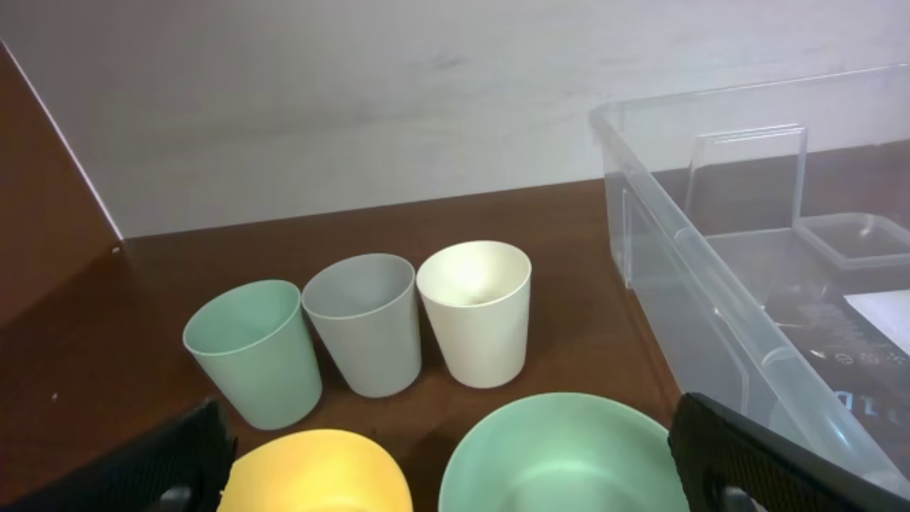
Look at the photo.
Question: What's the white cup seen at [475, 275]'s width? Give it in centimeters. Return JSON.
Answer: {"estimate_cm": 6.4}

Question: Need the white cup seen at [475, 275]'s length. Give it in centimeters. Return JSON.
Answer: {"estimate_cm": 10.1}

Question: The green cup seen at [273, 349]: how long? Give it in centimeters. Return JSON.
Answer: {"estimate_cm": 9.9}

